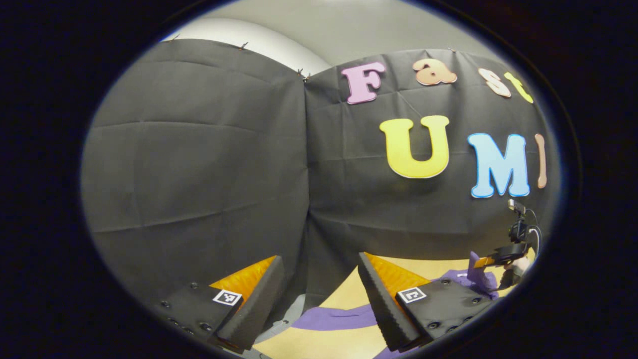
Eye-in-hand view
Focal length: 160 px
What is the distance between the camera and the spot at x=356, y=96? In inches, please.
about 36.1 inches
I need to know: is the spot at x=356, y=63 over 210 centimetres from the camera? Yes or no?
no
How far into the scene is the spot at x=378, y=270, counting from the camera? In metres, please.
about 0.105 metres
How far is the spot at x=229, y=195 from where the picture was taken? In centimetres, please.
about 63.3 centimetres
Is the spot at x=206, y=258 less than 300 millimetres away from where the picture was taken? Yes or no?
no
